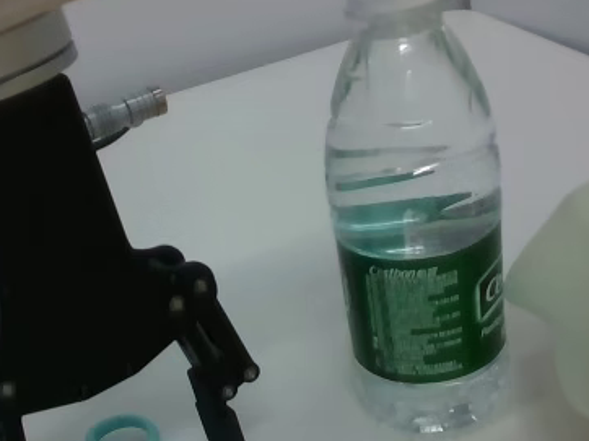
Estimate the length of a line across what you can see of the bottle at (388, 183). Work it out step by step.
Real size ≈ 5.7 cm
Opposite edges: (328, 187), (499, 178)
Apparent size = √((499 − 328)² + (187 − 178)²) = 171 px
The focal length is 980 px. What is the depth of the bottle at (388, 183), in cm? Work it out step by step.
Depth = focal length × real size / apparent size = 980 × 5.7 / 171 = 32.7 cm
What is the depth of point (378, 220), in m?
0.332
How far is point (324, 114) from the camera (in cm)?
66.6
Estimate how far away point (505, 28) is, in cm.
73.8
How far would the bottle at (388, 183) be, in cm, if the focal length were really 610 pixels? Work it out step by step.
Depth = focal length × real size / apparent size = 610 × 5.7 / 171 = 20.3 cm
